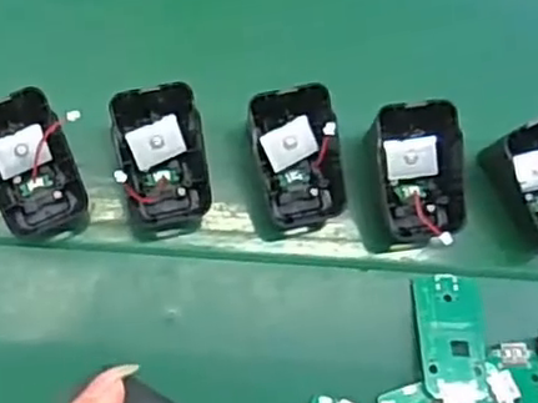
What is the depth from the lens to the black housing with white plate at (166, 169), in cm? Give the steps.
Opposite edges: (150, 88), (170, 233)
Real span parallel to the image plane ≈ 7.5 cm
Span in the image = √((170 - 150)² + (233 - 88)²) = 146 px
Focal length ≈ 770 px
Distance from the camera = focal length · real span / span in the image = 770 · 7.5 / 146 = 39.6 cm
